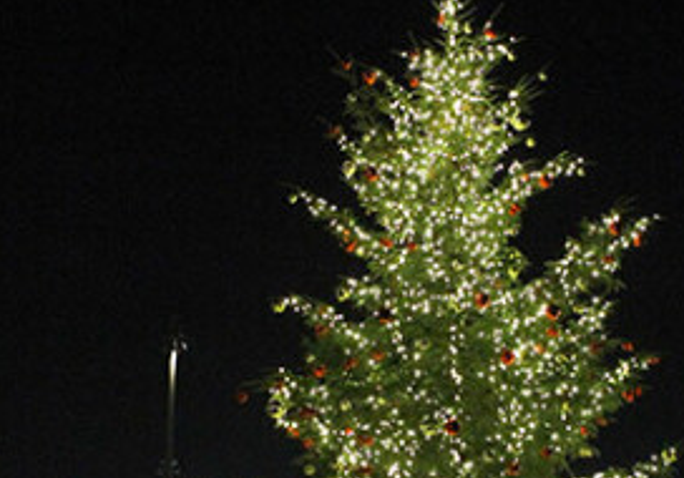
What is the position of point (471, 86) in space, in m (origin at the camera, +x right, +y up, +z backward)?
(1.26, 1.48, -19.78)

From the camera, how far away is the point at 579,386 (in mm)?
18688

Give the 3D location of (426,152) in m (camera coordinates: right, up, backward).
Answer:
(0.80, 0.83, -19.35)

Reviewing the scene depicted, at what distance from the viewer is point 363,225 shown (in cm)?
2065

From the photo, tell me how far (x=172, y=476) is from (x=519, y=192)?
26.7 meters

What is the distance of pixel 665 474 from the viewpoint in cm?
1890

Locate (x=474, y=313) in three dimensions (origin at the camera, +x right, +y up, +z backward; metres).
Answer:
(1.21, -0.68, -18.52)

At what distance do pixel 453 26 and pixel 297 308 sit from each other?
324 cm

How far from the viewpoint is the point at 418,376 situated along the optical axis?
18255mm

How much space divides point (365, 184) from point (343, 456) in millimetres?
2786

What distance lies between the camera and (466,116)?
19.6m

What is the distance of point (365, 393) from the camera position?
60.8 feet

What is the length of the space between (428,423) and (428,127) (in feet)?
10.3

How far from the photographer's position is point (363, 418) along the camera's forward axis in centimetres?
1831

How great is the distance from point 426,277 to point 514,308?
0.86m

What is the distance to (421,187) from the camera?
19.2 meters

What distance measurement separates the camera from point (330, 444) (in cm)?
1830

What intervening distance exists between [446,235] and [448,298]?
69cm
